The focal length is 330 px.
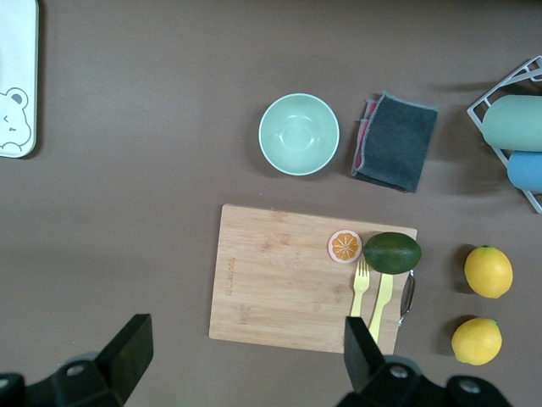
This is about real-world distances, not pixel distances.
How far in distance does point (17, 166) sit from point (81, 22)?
258 millimetres

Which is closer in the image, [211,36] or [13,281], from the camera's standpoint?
[211,36]

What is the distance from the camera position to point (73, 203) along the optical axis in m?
0.551

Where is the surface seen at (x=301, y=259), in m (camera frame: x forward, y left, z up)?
(0.551, -0.048, -0.091)

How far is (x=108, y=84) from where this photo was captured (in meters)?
0.525

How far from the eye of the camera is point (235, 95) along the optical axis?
0.529 metres

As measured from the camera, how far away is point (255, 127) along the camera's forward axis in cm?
53.6

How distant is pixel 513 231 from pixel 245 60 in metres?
0.540

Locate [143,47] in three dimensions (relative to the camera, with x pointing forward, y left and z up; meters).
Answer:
(0.518, 0.206, 0.251)

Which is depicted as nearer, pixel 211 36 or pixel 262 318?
pixel 211 36

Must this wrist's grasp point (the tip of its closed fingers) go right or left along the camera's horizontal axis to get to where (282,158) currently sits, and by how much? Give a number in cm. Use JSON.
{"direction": "right", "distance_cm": 2.6}

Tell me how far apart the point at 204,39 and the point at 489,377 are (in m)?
0.777

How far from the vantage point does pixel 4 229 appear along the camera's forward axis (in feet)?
1.823

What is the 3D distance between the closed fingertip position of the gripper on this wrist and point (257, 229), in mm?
381

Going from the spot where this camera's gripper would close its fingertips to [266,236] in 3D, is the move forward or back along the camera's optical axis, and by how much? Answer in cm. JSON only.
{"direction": "forward", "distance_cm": 38.2}

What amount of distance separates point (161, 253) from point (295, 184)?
0.848 ft

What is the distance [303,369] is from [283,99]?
468 mm

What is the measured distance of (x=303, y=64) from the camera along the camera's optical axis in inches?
20.59

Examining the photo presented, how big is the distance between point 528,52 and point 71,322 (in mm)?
896

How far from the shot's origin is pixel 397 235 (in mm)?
505

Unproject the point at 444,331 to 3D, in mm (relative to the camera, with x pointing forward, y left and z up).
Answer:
(586, -309, -229)

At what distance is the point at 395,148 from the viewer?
52.3 cm

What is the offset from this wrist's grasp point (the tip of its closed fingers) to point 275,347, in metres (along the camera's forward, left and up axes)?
(0.422, -0.015, -0.195)

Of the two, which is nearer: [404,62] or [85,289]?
[404,62]

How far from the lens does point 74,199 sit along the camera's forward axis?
550 millimetres
